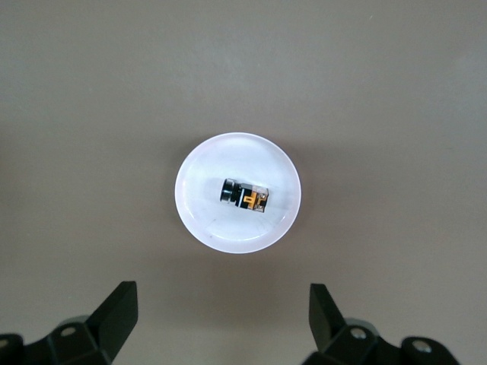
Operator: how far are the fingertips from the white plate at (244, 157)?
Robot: Around 28.7 cm.
